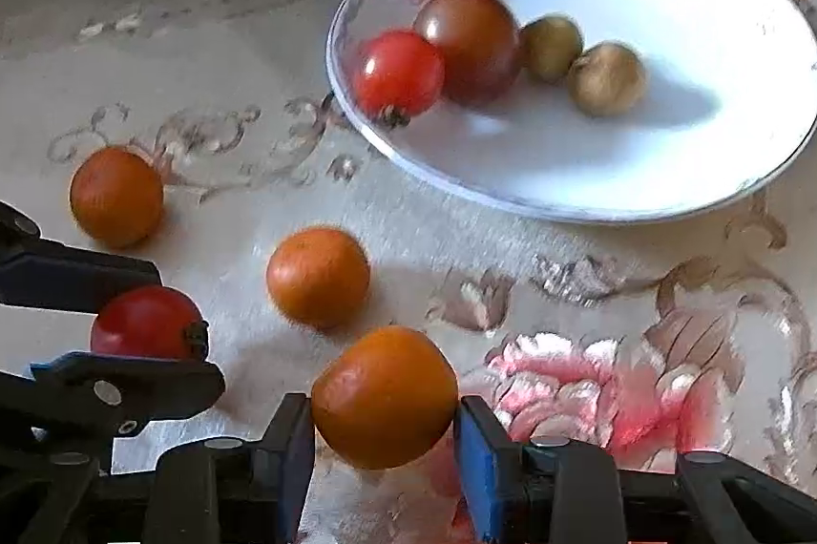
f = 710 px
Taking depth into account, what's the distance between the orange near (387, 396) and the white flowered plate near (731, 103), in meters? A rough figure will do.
0.18 meters

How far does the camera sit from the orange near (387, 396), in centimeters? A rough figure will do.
13 centimeters

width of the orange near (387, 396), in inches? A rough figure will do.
1 inch

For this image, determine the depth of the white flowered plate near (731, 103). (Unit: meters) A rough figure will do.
0.24 meters

